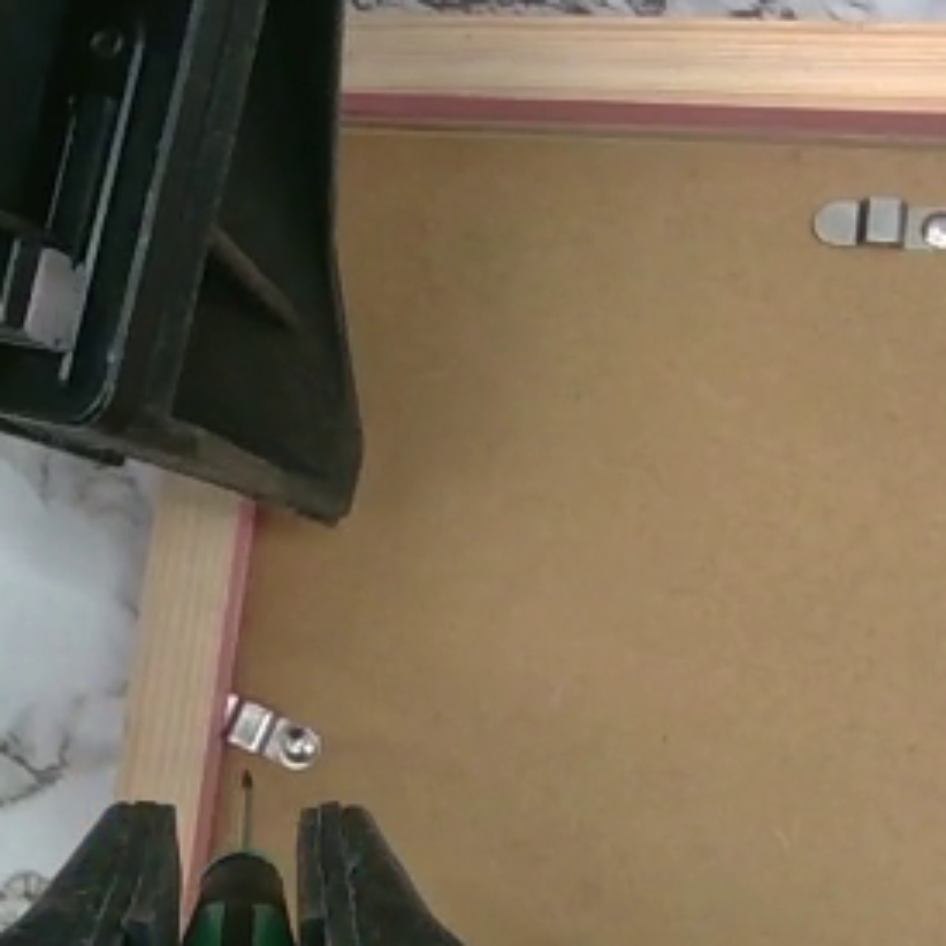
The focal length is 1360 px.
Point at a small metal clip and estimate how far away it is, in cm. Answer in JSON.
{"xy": [260, 726], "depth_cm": 23.5}
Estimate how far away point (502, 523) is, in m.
0.23
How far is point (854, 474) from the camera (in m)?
0.22
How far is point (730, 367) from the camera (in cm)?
22.7
